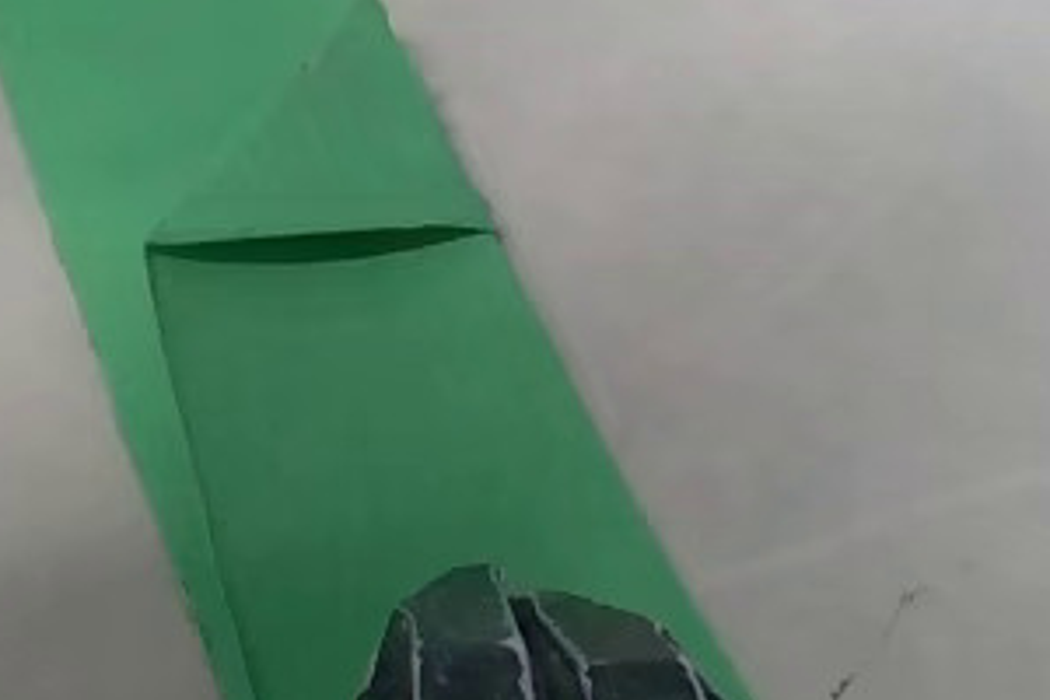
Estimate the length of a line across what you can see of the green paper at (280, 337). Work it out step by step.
Physical size ≈ 3.7 cm
Opposite edges: (114, 400), (504, 253)
Size in the image = √((504 - 114)² + (400 - 253)²) = 417 px
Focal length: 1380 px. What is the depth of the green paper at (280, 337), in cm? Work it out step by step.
Depth = focal length · physical size / size in the image = 1380 · 3.7 / 417 = 12.2 cm
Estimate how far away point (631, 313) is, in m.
0.121
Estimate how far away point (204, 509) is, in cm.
10.9
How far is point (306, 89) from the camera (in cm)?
13.4
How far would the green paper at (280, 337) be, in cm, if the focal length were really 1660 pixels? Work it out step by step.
Depth = focal length · physical size / size in the image = 1660 · 3.7 / 417 = 14.7 cm
